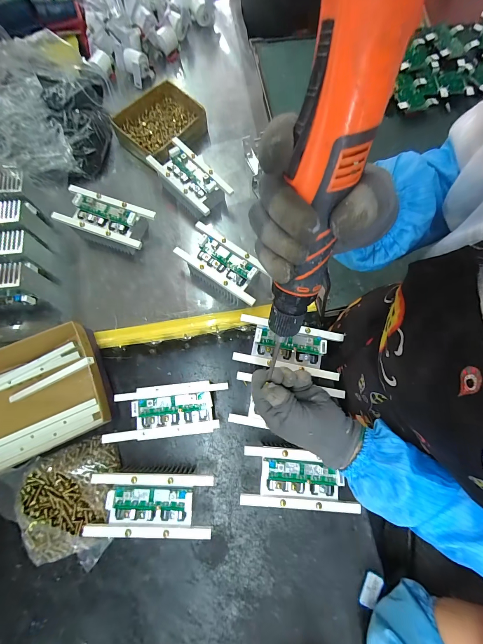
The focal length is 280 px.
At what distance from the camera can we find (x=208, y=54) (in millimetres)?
721

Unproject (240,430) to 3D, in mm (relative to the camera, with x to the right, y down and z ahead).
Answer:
(-2, 193, 490)

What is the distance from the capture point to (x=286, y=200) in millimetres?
170

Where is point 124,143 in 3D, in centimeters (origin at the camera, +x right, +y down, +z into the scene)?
(-25.6, -39.0, 60.1)

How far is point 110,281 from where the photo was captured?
0.54 meters

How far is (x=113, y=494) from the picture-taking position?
40.9cm

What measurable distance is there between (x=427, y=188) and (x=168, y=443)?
0.50m

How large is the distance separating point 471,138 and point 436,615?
1.850 feet

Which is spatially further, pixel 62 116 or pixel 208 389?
pixel 62 116

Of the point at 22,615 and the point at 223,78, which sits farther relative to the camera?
the point at 223,78

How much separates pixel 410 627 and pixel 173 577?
33.5 centimetres

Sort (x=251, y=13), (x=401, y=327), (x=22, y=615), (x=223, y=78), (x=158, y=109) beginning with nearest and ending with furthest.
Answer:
(x=401, y=327)
(x=22, y=615)
(x=158, y=109)
(x=223, y=78)
(x=251, y=13)

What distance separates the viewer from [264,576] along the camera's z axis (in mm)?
437

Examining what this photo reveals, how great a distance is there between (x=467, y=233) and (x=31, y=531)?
2.173ft

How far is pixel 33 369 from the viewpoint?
18.58 inches

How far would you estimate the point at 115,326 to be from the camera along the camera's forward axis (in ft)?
1.73

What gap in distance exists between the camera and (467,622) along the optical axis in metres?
0.35

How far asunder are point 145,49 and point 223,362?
781mm

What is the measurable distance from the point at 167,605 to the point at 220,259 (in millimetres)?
569

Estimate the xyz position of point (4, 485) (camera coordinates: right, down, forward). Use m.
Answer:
(-0.347, 0.240, 0.403)

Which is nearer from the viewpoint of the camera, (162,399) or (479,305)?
(479,305)

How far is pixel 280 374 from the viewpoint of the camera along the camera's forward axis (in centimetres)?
32.4

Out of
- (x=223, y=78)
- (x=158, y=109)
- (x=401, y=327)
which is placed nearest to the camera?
(x=401, y=327)
